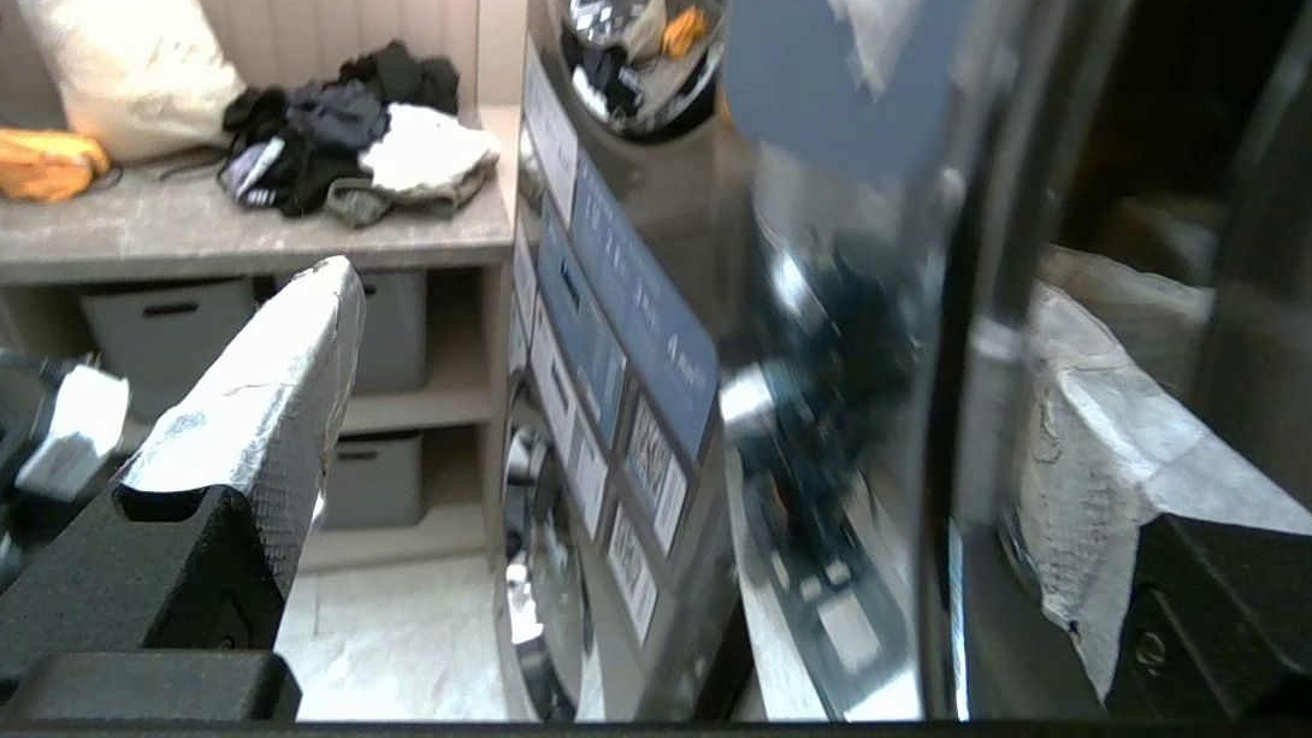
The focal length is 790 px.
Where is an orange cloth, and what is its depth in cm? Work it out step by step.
Position in the image: (9, 165)
Edge pixels: (7, 197), (8, 127)
Size in pixels = sqrt((8 - 7)**2 + (197 - 127)**2) = 70 px
Actual size ~ 10.2 cm
Depth = focal length * actual size / size in pixels = 790 * 10.2 / 70 = 115.1 cm
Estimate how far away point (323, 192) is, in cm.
117.2
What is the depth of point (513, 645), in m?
1.200
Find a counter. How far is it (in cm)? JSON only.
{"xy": [179, 226], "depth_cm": 113.8}
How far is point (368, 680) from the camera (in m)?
1.480
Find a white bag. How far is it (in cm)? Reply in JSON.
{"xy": [130, 47], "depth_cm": 117.4}
